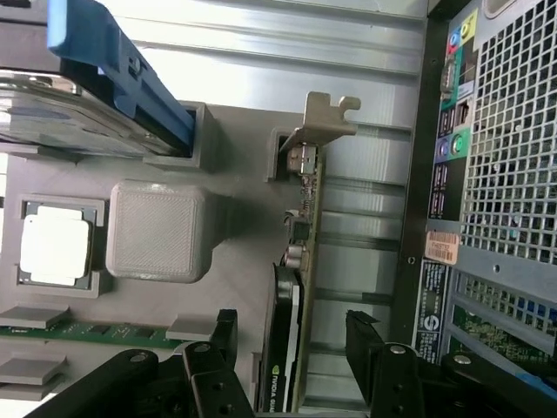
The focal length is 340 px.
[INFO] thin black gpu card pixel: x=285, y=365
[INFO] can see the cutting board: false
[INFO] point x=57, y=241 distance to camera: 22 cm
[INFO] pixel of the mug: no mug in view
